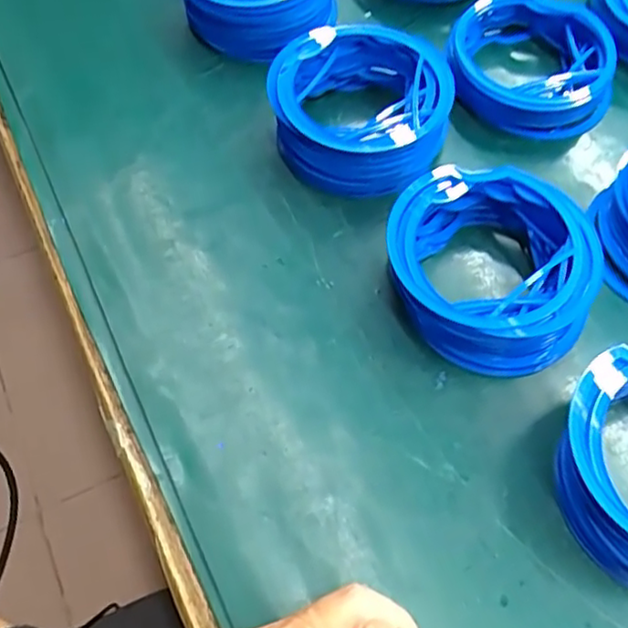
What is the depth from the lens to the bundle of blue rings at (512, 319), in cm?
33.0
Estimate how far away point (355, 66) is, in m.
0.359
